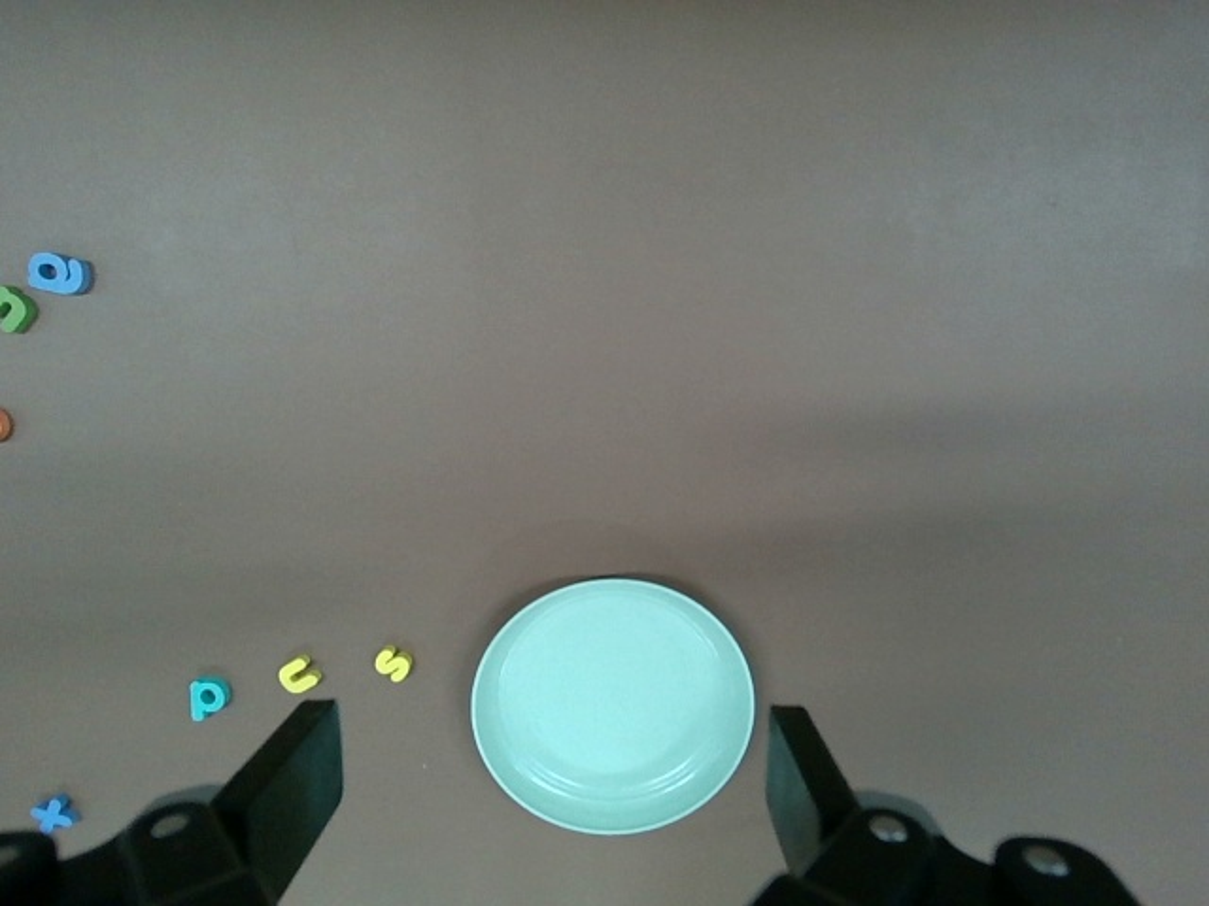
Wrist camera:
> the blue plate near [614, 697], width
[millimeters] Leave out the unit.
197
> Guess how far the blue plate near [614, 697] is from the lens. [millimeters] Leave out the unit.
528
